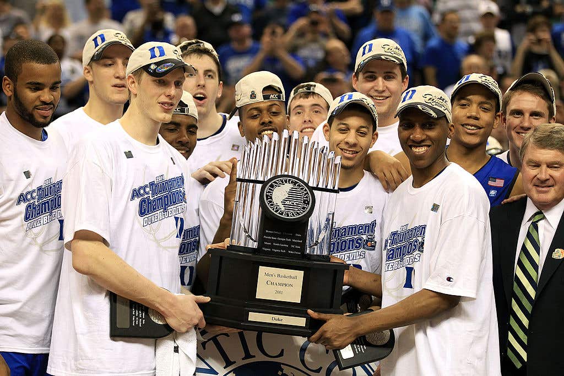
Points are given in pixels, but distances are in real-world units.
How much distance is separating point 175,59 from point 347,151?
3.78 feet

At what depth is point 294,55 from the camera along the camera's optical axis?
10.8 meters

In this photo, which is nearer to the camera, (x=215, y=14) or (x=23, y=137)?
(x=23, y=137)

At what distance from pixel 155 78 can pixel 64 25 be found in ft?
26.8

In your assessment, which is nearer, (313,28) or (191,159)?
(191,159)

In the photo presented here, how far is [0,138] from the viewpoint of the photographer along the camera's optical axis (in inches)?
172

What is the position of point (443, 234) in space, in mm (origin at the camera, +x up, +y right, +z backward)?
(-244, 841, -3977)

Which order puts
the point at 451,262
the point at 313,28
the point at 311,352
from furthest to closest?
the point at 313,28
the point at 311,352
the point at 451,262

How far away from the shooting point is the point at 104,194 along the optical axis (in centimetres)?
390

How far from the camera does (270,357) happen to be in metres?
4.72

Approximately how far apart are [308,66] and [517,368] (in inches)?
276

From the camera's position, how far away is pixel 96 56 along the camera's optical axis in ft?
17.0

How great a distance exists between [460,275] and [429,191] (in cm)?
49

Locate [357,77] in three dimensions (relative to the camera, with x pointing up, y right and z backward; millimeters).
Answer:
(801, 551, -5539)

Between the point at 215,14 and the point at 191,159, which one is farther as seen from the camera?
the point at 215,14

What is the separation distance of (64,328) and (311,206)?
57.3 inches

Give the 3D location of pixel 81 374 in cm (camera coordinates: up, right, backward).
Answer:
(-95, -102, -389)

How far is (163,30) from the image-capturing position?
10812 millimetres

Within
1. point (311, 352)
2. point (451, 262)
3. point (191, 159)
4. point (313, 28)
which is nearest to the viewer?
point (451, 262)

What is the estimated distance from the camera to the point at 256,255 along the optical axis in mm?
3879

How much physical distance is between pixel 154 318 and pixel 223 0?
8730mm

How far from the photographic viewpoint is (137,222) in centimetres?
404

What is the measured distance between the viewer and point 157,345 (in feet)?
13.3
